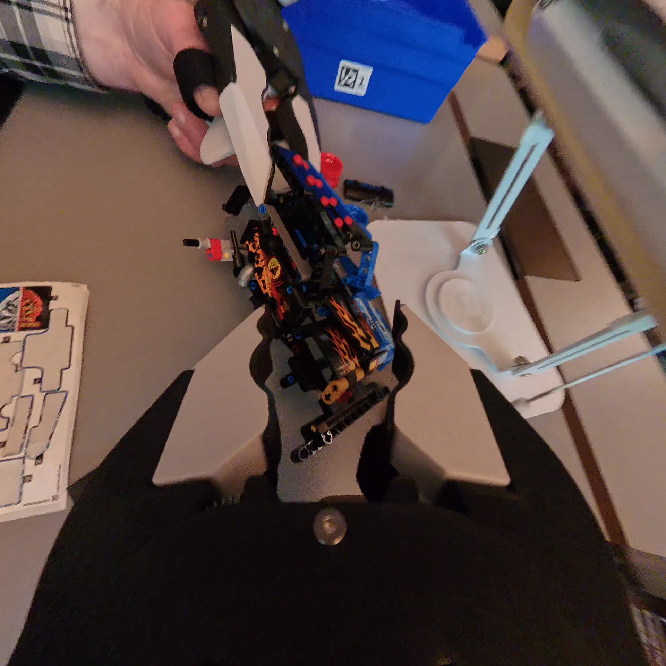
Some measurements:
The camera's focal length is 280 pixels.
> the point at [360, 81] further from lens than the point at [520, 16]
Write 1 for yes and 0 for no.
1
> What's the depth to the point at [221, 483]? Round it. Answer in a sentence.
The point at [221, 483] appears at a camera distance of 6 cm.
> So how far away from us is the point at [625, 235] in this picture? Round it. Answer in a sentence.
The depth of the point at [625, 235] is 12 cm.
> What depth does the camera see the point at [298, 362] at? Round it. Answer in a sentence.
The distance between the lens and the point at [298, 362] is 17 cm.
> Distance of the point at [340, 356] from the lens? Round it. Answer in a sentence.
Along the camera's viewing axis, the point at [340, 356] is 15 cm out.
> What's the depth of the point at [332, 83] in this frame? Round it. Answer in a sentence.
The point at [332, 83] sits 35 cm from the camera.
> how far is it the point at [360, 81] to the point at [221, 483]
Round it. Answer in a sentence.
The distance from the point at [360, 81] to the point at [221, 483] is 46 cm.
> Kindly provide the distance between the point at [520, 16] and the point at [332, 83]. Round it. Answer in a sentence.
The segment joining the point at [520, 16] and the point at [332, 83] has a length of 23 cm.
